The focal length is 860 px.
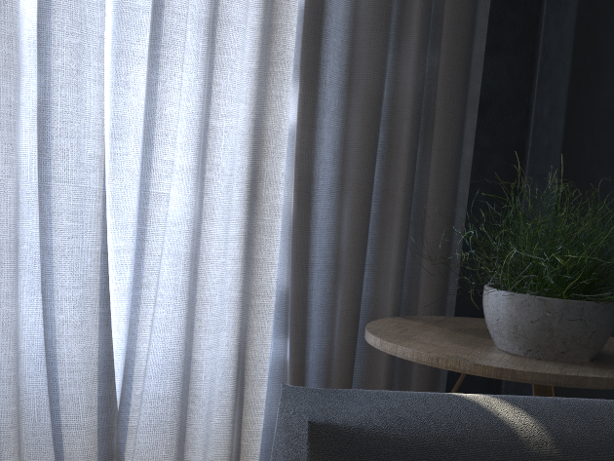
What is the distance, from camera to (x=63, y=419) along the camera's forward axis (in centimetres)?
199

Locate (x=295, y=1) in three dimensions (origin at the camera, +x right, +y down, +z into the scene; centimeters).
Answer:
(-2, -54, 209)

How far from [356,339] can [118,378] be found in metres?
0.58

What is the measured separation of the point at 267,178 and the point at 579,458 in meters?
1.21

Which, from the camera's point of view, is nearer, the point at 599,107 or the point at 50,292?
the point at 50,292

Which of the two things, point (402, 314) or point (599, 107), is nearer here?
point (599, 107)

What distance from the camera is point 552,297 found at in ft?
4.91

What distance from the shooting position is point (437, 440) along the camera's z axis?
103 centimetres

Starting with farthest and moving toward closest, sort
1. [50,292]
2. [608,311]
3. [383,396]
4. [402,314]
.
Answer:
[402,314]
[50,292]
[608,311]
[383,396]

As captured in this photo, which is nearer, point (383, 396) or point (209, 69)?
point (383, 396)

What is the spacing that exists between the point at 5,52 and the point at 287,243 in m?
0.76

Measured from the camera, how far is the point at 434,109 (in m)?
2.22

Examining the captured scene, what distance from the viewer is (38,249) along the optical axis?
203cm

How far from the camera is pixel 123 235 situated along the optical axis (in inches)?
81.8

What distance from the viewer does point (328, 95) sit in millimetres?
2130

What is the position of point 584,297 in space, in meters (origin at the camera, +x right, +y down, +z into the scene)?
(0.47, 0.11, 1.44)

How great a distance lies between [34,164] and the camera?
6.62 feet

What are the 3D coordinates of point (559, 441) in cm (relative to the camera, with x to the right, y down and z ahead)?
(32, 27, 106)

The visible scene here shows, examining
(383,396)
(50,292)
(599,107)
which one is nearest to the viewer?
(383,396)

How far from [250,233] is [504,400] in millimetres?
1090

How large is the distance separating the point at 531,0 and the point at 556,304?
52.4 inches

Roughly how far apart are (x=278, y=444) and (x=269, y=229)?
104 cm

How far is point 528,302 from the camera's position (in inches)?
55.1
